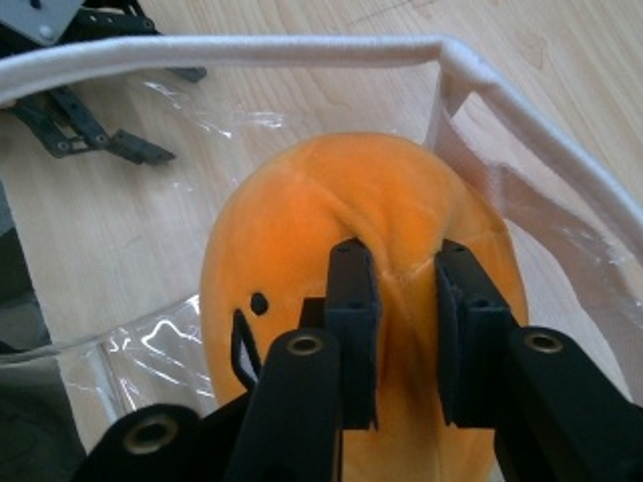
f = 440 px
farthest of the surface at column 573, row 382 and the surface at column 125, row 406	surface at column 125, row 406
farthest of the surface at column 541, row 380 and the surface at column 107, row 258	surface at column 107, row 258
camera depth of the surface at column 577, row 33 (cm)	34.1
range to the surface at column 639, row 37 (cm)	33.8
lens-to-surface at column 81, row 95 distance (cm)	35.0
